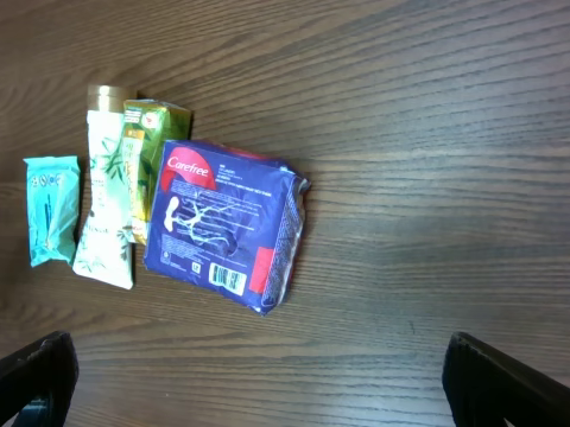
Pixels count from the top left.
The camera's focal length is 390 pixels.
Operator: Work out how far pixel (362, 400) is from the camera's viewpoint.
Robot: 13.2 in
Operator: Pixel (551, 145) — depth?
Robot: 11.0 in
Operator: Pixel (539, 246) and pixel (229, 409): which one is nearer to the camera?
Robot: pixel (539, 246)
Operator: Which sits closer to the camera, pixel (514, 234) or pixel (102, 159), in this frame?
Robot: pixel (514, 234)
